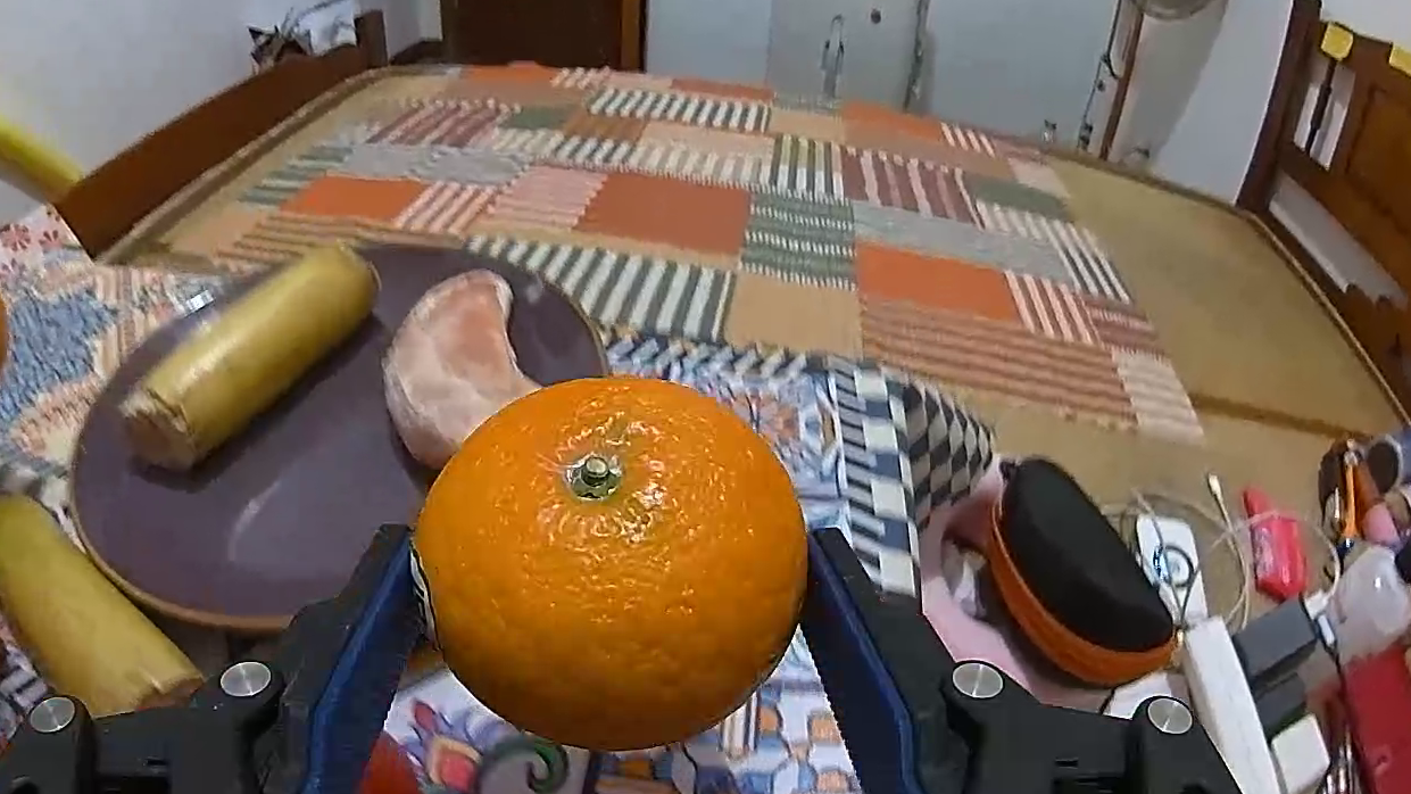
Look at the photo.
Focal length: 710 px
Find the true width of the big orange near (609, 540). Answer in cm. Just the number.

5.6

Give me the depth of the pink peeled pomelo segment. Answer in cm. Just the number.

22.2

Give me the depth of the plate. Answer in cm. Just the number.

18.9

